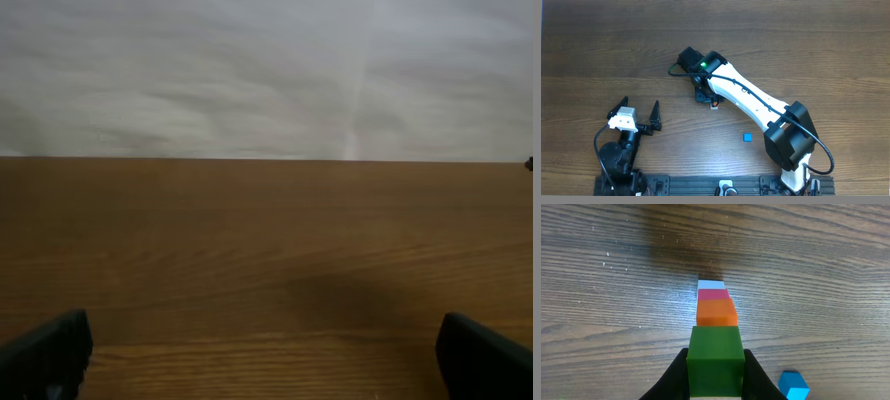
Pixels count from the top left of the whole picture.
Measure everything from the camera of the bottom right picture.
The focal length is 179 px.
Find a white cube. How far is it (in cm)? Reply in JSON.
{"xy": [711, 285], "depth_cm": 17.1}
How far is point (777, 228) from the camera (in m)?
0.164
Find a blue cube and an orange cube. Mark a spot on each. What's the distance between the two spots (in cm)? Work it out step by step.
Blue cube: at (793, 385), depth ≈ 22.0 cm
Orange cube: at (716, 313), depth ≈ 11.5 cm
Gap in the image plane ≈ 13.5 cm
Depth gap = 22.0 - 11.5 = 10.5 cm
Total distance = √(gap in the image plane² + depth gap²) = √(13.5² + 10.5²) = 17.1 cm
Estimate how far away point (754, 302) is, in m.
0.194
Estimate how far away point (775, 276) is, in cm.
18.3
